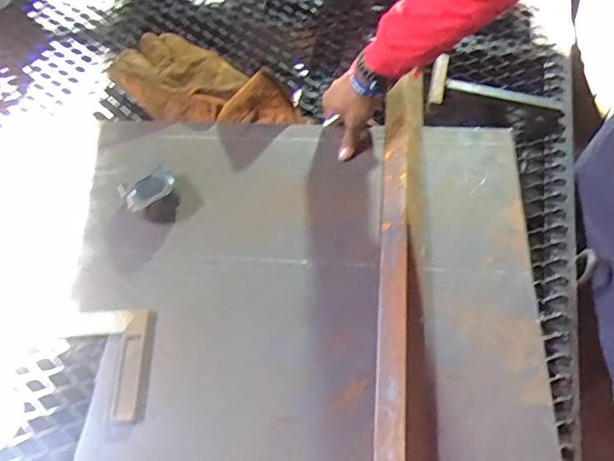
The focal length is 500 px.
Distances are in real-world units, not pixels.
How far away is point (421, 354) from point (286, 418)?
0.165 meters

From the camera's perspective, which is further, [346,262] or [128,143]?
[128,143]

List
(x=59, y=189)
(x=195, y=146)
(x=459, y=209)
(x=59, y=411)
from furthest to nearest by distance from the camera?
(x=59, y=189) > (x=195, y=146) > (x=459, y=209) > (x=59, y=411)

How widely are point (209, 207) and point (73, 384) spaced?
0.909ft

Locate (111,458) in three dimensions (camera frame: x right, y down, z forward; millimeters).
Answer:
(-208, 243, 536)

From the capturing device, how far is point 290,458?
0.533 meters

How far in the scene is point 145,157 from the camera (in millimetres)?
715

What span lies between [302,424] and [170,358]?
17.3 cm

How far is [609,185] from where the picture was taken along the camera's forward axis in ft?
2.058

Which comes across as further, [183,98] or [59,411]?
[183,98]

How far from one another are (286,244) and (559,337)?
0.352 m

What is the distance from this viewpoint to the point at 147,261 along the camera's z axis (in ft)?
2.177

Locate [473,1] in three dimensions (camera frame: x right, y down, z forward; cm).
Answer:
(16.9, -23.2, 51.1)

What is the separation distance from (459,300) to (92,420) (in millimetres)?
447

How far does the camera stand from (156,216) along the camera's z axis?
678 mm

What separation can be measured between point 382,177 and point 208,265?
0.266m

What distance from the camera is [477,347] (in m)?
0.582

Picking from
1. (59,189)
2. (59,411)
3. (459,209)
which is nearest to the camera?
(59,411)

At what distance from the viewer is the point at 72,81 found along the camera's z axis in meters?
0.836

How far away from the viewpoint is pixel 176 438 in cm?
54.8

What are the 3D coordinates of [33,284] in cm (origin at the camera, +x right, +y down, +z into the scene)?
(-57.9, 11.5, 106.6)

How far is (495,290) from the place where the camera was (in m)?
0.615

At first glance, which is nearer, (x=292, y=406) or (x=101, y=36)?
(x=292, y=406)
